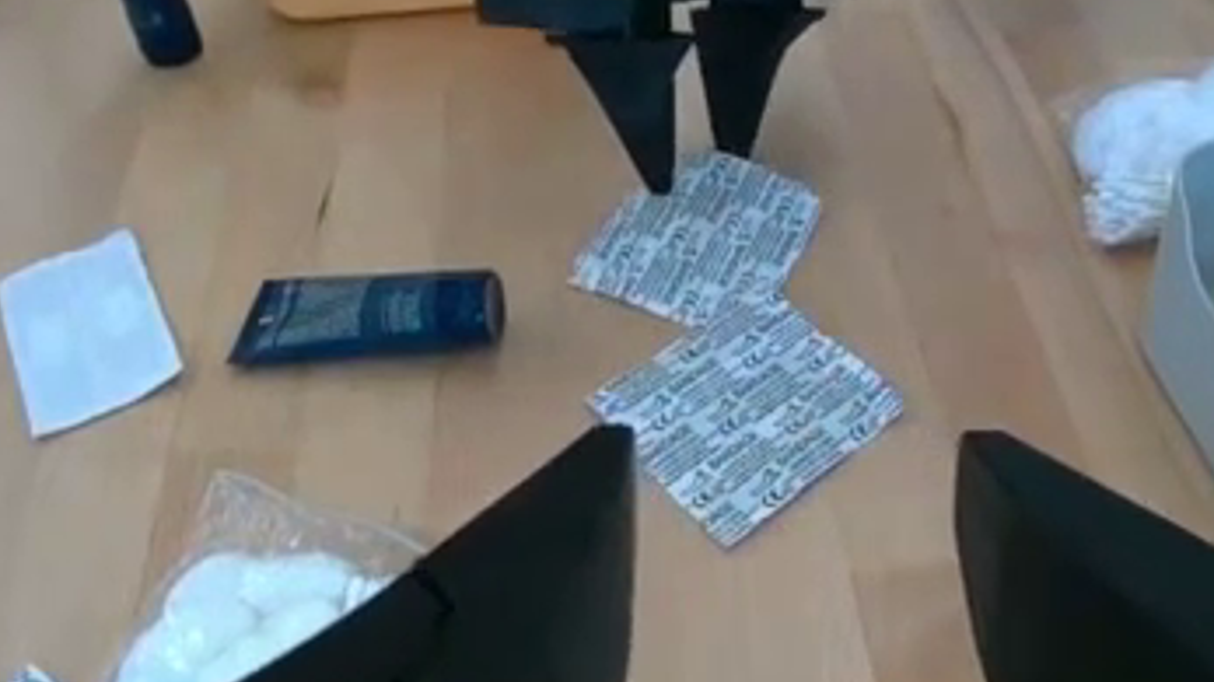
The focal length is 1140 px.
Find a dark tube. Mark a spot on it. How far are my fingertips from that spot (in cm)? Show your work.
Where the fingertips would meet: at (812, 483), depth ≈ 10.9 cm
Dark tube: at (369, 316), depth ≈ 42.8 cm
Forward = object depth − fingertip depth = 42.8 − 10.9 = 31.9 cm
Right of the fingertips ≈ -13.6 cm
Down from the fingertips ≈ -0.8 cm
Straight-line distance = √(forward² + right² + down²) = √(31.9² + (-13.6)² + (-0.8)²) = 34.7 cm
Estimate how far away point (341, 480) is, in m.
0.401
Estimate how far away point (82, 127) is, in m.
0.527
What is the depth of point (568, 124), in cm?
53.1
